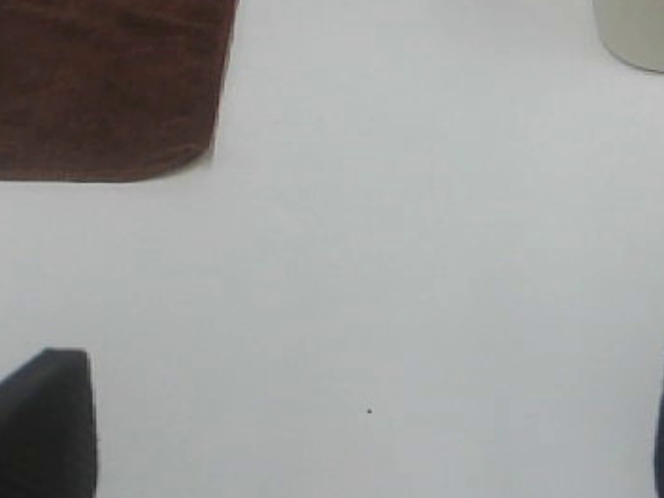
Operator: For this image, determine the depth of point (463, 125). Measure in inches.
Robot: About 17.8 inches
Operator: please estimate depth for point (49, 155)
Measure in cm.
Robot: About 45.3 centimetres
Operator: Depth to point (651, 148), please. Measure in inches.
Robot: About 17.3 inches
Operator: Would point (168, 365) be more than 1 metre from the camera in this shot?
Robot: No
